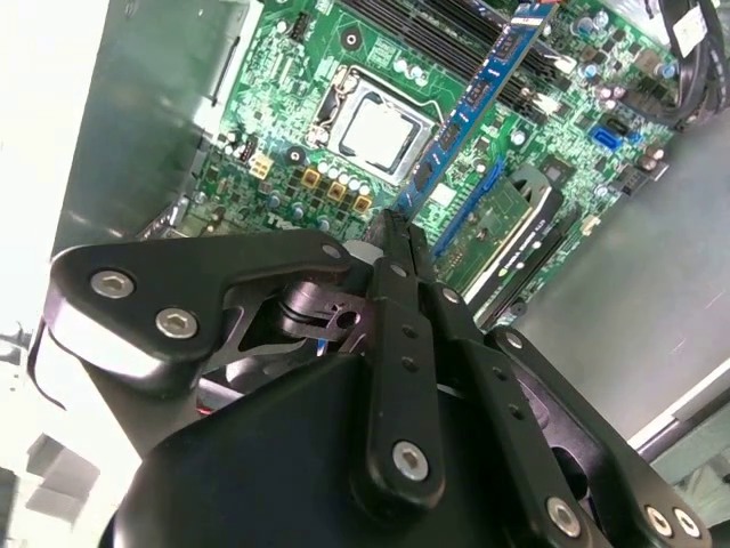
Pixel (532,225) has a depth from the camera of 225 mm.
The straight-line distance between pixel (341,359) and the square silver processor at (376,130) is 205 mm.
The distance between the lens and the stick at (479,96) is 166 mm.
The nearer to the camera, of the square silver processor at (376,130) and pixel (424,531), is pixel (424,531).
